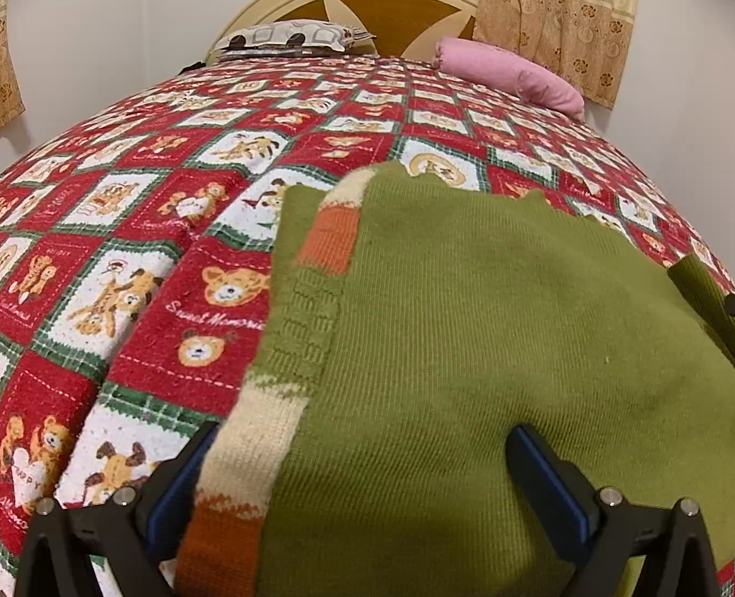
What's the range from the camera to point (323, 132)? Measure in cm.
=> 30.4 cm
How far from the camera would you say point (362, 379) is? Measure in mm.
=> 93 mm
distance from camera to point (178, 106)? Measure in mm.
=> 417 mm
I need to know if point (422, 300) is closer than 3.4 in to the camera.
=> no
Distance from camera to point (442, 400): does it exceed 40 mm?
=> yes
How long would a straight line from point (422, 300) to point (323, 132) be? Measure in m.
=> 0.260 m
